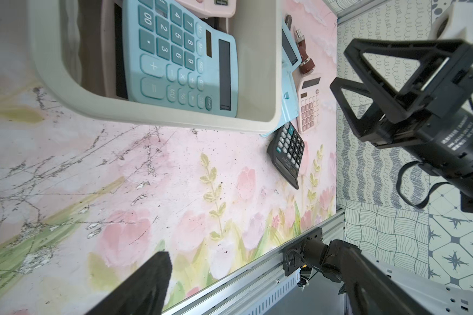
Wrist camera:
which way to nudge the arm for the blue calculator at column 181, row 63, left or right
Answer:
left
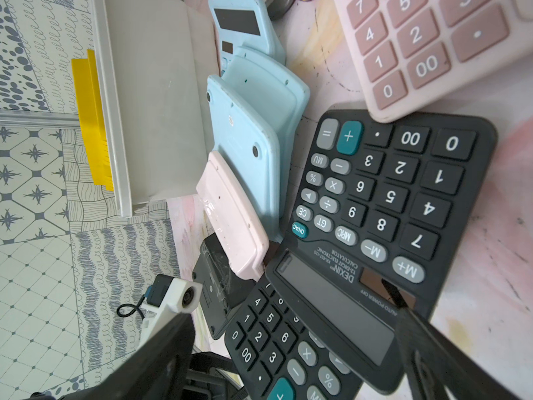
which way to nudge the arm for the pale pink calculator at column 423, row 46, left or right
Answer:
right
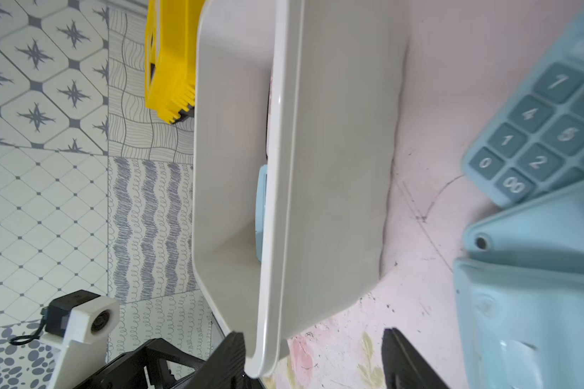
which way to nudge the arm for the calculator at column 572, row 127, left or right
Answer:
right
